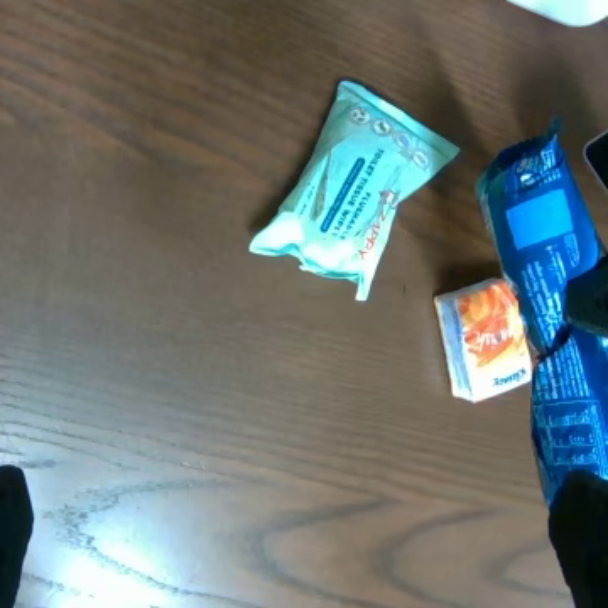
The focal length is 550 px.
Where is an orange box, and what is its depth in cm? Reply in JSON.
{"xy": [483, 336], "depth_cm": 36.3}
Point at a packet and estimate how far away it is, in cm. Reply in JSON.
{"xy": [379, 152], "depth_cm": 32.4}
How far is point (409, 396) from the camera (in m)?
0.382
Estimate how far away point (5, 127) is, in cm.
29.8
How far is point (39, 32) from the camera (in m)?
0.302
